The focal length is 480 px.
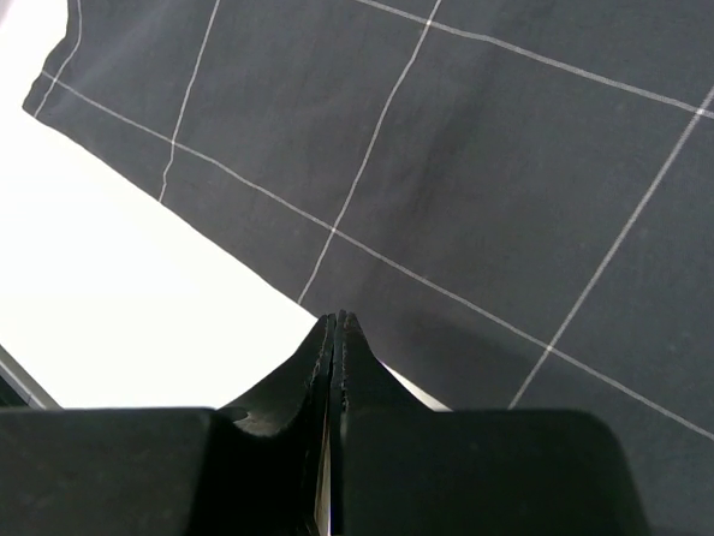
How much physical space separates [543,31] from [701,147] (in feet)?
0.198

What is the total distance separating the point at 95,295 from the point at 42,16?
16.5 cm

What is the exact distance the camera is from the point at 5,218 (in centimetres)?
31.6

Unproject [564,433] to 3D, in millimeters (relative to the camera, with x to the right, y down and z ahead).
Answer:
(15, 12, 33)

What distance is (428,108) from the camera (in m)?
0.175

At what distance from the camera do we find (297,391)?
3.43 inches

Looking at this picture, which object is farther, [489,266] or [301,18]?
[301,18]

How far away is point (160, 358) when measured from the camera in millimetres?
262

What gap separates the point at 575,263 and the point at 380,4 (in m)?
0.120

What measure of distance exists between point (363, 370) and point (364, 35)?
14.0 centimetres

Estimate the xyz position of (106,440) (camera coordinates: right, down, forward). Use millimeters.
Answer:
(-18, 12, 33)

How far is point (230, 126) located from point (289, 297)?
3.29 inches

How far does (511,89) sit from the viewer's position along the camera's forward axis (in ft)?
0.529

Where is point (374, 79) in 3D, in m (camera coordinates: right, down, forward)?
(0.007, -0.073, 0.183)

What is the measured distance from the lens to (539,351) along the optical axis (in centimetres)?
17.0

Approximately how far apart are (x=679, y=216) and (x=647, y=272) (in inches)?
0.76

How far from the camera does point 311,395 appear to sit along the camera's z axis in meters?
0.084

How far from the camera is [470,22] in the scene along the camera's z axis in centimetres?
16.4

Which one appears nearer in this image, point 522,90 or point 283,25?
point 522,90

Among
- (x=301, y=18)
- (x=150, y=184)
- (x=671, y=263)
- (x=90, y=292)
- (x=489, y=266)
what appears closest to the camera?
(x=671, y=263)

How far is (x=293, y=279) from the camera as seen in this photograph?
0.215 meters

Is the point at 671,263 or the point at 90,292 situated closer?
the point at 671,263

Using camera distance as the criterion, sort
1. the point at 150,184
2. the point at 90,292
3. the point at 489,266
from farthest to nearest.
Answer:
the point at 90,292
the point at 150,184
the point at 489,266
